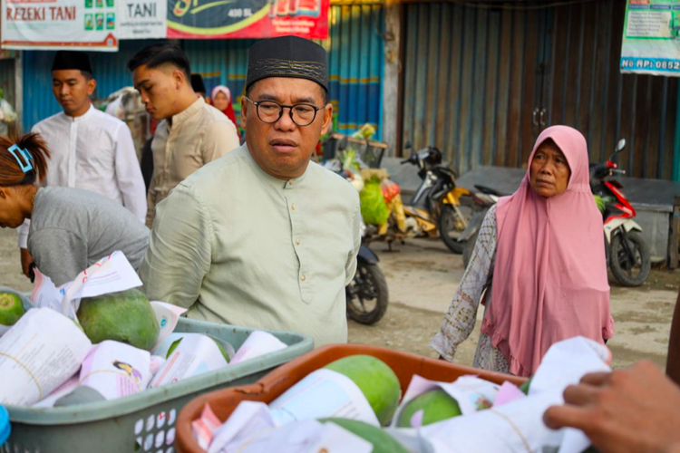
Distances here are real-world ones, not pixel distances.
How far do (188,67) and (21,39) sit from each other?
896 cm

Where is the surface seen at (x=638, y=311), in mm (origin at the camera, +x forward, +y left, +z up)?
(6844, -2618, -743)

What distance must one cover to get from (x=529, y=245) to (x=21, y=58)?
12.3 meters

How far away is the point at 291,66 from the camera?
2252 millimetres

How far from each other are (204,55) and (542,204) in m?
9.40

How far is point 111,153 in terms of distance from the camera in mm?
4879

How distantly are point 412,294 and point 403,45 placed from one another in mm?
4558

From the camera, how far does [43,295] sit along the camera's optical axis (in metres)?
1.78

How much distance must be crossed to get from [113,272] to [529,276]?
87.8 inches

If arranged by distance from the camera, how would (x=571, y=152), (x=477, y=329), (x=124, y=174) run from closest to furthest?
(x=571, y=152)
(x=124, y=174)
(x=477, y=329)

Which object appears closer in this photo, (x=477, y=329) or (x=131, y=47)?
(x=477, y=329)

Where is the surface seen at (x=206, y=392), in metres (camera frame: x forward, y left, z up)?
(1.46, 0.25, -0.31)

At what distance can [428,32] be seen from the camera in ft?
34.6

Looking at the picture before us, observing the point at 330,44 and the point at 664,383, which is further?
the point at 330,44

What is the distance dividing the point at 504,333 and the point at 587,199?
75cm

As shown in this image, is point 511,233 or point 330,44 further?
point 330,44

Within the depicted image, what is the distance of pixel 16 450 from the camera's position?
1375 mm

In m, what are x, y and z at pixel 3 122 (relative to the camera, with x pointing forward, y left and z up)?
(11.74, 5.06, 1.56)

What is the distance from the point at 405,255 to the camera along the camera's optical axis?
9273 millimetres

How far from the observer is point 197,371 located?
1538 millimetres

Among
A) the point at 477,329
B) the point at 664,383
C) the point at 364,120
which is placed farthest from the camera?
the point at 364,120

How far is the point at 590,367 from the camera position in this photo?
1.17 metres

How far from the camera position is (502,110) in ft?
33.6
